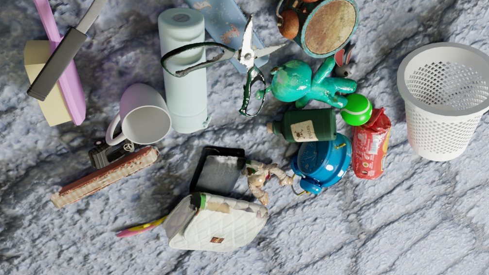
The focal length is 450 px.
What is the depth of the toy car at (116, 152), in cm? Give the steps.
Edge pixels: (92, 166), (135, 143)
True size parallel to the image plane: about 8.0 cm
Size in the image = sqrt((135 - 92)^2 + (166 - 143)^2) = 49 px
Distance = focal length * true size / size in the image = 450 * 8.0 / 49 = 73.5 cm
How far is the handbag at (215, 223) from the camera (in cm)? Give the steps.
Edge pixels: (165, 219), (264, 225)
True size parallel to the image plane: about 20.5 cm
Size in the image = sqrt((264 - 165)^2 + (225 - 219)^2) = 99 px
Distance = focal length * true size / size in the image = 450 * 20.5 / 99 = 93.2 cm
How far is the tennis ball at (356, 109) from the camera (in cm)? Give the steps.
Edge pixels: (355, 93), (355, 126)
True size parallel to the image plane: about 6.7 cm
Size in the image = 126 - 93 = 33 px
Distance = focal length * true size / size in the image = 450 * 6.7 / 33 = 91.4 cm
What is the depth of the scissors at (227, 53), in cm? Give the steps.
Edge pixels: (163, 55), (261, 109)
True size parallel to the image plane: about 17.3 cm
Size in the image = sqrt((261 - 163)^2 + (109 - 55)^2) = 112 px
Distance = focal length * true size / size in the image = 450 * 17.3 / 112 = 69.5 cm
